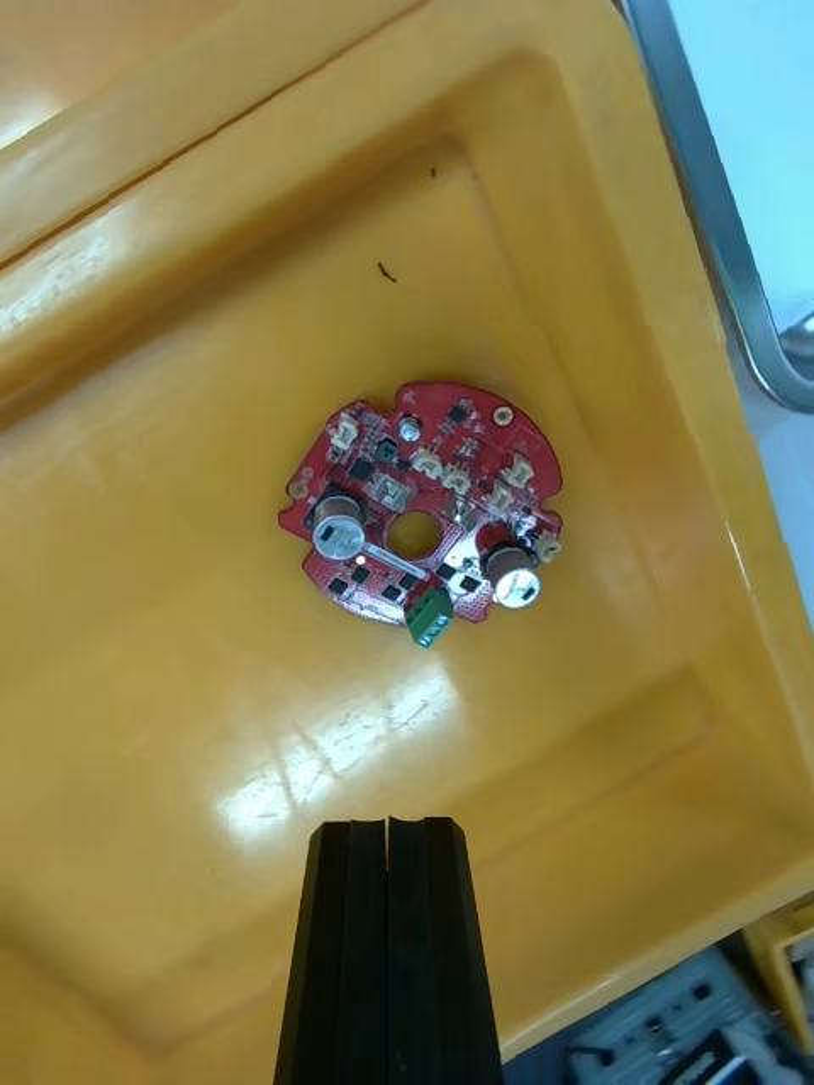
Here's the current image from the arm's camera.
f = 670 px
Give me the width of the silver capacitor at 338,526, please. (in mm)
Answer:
15 millimetres
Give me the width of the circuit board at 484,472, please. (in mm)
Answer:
84 millimetres
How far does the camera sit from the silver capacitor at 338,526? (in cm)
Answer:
20.5 centimetres
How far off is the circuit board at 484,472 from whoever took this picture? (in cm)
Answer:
21.7 centimetres
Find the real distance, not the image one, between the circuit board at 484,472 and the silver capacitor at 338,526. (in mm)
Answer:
51 millimetres
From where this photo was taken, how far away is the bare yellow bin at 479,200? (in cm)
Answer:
20.0 centimetres
